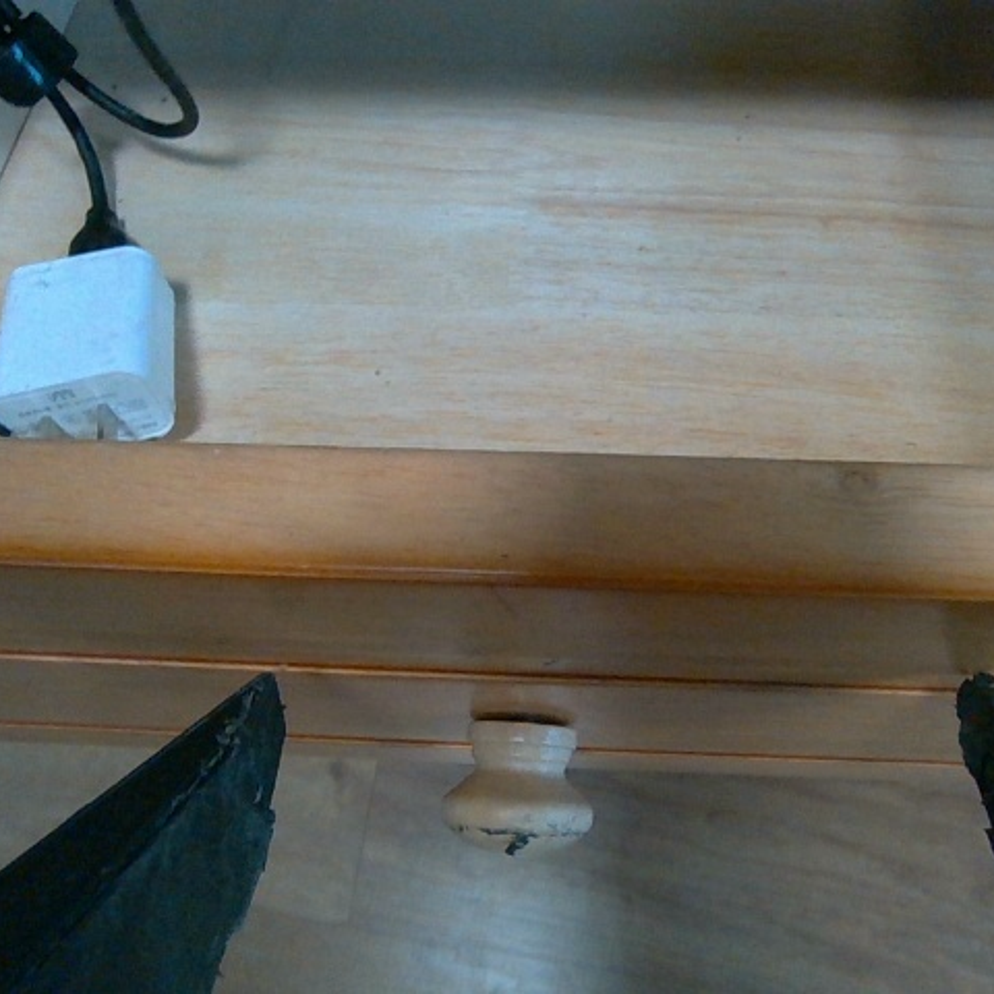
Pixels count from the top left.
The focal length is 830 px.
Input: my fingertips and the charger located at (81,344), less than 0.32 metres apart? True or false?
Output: True.
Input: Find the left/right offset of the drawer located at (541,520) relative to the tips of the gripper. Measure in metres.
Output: Left by 0.008 metres.
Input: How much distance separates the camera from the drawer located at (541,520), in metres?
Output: About 0.081 metres.
